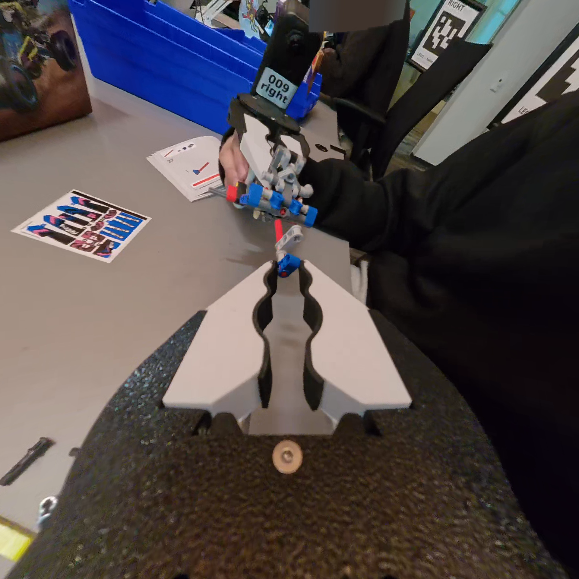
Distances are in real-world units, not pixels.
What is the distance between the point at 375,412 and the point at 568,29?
14.980 ft

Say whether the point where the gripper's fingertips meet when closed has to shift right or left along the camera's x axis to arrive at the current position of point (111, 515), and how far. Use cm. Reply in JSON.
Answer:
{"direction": "left", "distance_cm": 3.1}

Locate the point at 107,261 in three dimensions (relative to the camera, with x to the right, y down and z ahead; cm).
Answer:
(-17.9, -2.8, 23.9)

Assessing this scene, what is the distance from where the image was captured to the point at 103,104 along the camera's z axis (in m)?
0.391

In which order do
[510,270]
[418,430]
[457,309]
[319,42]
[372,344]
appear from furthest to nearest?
[457,309], [510,270], [319,42], [372,344], [418,430]

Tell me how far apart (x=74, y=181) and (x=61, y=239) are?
9.2 cm

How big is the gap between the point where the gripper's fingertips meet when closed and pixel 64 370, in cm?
18.2

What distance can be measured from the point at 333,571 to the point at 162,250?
28.8 cm

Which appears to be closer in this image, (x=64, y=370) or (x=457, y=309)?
(x=64, y=370)

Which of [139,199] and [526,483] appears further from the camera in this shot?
[139,199]

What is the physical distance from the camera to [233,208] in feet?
1.160

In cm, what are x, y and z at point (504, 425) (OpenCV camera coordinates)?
(20.2, 12.8, 22.9)

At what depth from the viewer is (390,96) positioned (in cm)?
108.7

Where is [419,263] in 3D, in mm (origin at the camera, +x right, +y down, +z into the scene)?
(199, -40, 372)

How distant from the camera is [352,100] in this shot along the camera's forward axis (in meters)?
1.010

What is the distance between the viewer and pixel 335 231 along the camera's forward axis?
392mm

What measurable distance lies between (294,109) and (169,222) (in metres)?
0.593

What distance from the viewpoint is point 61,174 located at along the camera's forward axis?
0.280m

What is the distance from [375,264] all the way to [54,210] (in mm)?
431

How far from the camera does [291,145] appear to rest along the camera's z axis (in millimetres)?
250

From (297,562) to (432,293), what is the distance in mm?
347

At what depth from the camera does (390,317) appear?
33.7cm

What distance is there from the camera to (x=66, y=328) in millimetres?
194

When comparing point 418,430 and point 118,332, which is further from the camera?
point 118,332

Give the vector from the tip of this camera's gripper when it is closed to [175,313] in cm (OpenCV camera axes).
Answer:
(-11.0, 3.7, 8.0)

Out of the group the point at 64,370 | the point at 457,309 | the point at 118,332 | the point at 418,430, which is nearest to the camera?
the point at 418,430

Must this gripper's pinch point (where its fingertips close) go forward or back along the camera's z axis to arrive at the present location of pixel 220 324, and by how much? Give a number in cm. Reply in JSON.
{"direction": "back", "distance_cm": 6.3}
